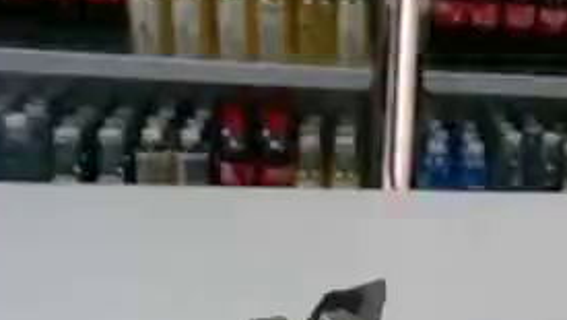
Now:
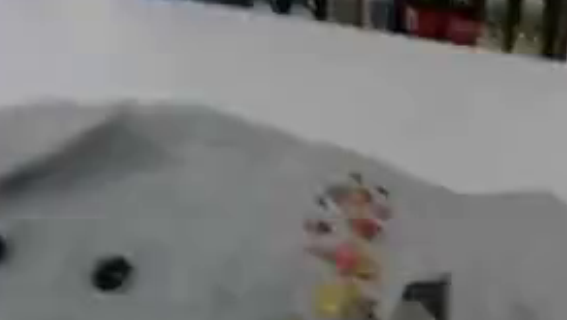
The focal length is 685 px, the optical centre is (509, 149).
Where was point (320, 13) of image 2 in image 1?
[130, 178]
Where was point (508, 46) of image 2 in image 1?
[326, 183]
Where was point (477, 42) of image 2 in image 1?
[295, 183]
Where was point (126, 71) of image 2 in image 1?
out of view
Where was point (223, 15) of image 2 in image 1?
[59, 189]
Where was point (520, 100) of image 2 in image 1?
[341, 222]
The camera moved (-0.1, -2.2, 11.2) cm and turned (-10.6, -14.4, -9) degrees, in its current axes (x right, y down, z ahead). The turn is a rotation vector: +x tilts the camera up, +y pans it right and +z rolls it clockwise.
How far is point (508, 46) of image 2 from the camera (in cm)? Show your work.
In image 1: (326, 183)
Lens distortion: small
With the camera's turn undone = (326, 183) rotated by (10.6, 14.4, 9) degrees = (508, 41)
Disparity in y = 41 - 46 = -5 px, too small to triangulate
Depth by eye ≈ 130.2 cm
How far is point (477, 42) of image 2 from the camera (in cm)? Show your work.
In image 1: (295, 183)
Lens distortion: small
With the camera's turn undone = (295, 183) rotated by (10.6, 14.4, 9) degrees = (479, 37)
Disparity in y = 37 - 42 = -5 px, too small to triangulate
Depth by eye ≈ 128.2 cm
